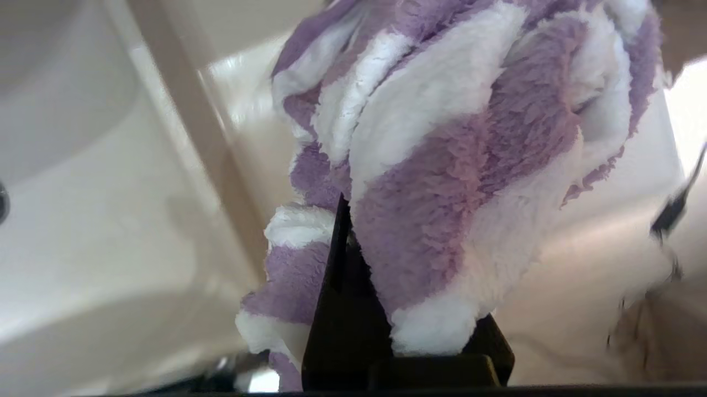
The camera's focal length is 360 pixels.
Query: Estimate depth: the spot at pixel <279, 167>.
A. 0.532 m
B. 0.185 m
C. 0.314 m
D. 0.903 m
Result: C. 0.314 m
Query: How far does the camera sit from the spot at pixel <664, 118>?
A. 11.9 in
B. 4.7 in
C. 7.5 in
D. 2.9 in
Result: A. 11.9 in
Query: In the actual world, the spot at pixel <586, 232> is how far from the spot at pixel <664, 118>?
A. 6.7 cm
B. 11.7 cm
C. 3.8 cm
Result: B. 11.7 cm
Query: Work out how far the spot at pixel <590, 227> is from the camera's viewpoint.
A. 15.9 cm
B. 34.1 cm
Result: B. 34.1 cm
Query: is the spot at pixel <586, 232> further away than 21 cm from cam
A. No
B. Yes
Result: B. Yes
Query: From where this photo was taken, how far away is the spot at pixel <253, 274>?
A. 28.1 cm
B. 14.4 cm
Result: A. 28.1 cm
